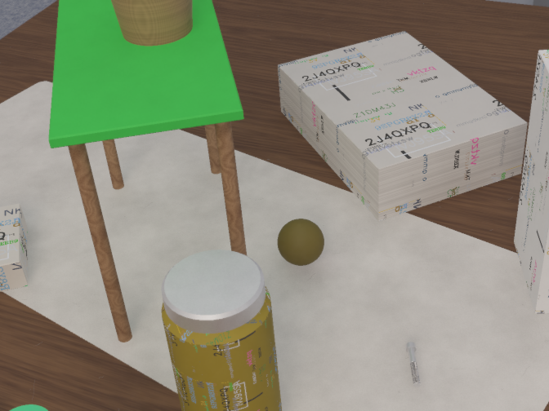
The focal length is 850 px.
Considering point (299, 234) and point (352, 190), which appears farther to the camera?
point (352, 190)

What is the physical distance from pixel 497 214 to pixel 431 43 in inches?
13.38

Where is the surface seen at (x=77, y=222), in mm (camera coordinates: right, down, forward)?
(-185, 16, 798)

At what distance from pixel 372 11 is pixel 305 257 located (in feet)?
1.702

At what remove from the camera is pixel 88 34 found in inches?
25.28

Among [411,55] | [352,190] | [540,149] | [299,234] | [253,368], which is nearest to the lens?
[253,368]

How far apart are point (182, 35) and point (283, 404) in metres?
0.278

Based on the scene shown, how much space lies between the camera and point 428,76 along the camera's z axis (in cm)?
85.2

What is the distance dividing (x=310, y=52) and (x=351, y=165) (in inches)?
11.59

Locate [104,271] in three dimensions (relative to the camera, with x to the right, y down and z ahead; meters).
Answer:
(-0.124, 0.048, 0.623)

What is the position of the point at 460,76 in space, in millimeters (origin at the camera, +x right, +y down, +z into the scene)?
(185, -129, 848)

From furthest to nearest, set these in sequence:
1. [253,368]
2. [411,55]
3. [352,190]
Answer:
[411,55]
[352,190]
[253,368]

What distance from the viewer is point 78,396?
0.629 m

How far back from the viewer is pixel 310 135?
864mm

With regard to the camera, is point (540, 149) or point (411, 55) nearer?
point (540, 149)

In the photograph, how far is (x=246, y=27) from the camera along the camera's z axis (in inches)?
43.57

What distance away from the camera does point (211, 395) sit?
1.729 feet

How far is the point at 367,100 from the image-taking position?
2.700 feet

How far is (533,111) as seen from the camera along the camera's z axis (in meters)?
0.644

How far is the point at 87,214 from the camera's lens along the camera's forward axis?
59.3cm

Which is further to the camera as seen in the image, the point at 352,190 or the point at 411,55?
the point at 411,55

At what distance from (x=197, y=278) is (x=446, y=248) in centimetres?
28.9

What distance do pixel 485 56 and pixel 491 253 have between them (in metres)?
0.356
